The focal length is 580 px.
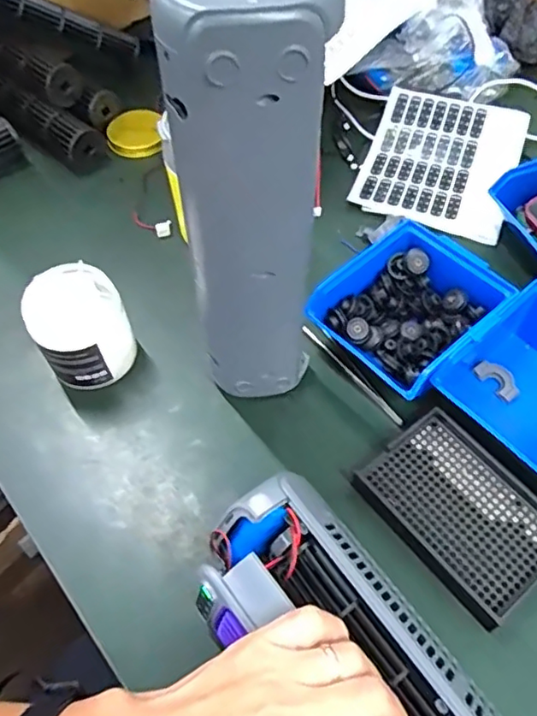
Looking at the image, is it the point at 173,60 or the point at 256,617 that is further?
the point at 256,617

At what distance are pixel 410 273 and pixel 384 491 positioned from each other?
20.0cm

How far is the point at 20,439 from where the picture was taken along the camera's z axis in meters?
0.477

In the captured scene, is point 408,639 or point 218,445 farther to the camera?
point 218,445

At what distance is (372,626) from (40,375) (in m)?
0.336

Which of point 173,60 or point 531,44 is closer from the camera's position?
point 173,60

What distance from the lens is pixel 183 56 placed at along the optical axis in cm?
24.8

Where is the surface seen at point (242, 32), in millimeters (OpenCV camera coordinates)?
(-11, -133, 237)

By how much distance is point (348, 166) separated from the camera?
650mm

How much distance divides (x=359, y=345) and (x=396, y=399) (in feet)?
0.185

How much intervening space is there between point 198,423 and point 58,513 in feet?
0.416

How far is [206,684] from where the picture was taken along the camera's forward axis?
0.968 feet

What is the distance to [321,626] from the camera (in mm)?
306

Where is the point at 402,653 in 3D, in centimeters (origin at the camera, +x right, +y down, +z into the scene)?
(7.6, 16.7, 32.6)

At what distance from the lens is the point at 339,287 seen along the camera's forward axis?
488mm

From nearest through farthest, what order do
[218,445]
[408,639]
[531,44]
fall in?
1. [408,639]
2. [218,445]
3. [531,44]

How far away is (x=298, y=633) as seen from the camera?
303mm

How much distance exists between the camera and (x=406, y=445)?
0.444m

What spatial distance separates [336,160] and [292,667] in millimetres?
526

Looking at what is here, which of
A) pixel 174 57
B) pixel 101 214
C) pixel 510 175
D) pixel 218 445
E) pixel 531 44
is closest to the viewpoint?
pixel 174 57

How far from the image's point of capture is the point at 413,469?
1.443 ft

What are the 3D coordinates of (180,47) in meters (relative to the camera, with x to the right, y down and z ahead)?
(-0.037, -0.132, 0.246)

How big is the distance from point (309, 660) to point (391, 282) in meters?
0.326
